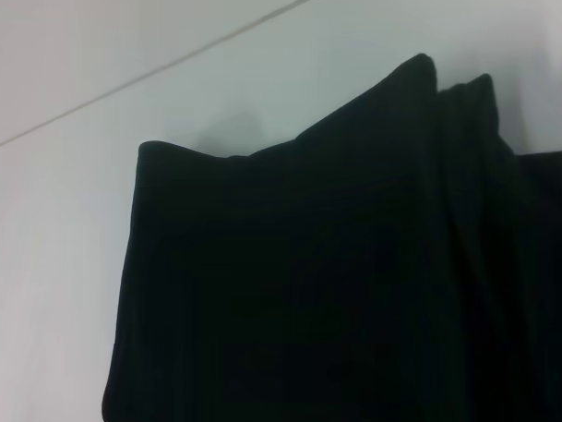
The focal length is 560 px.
Q: Depth of pixel (239, 179) from the viewer?
A: Roughly 0.359m
Q: Depth of pixel (77, 73) from the viewer?
A: Roughly 0.558m
Q: Depth of pixel (440, 338) from the viewer?
A: Roughly 0.253m
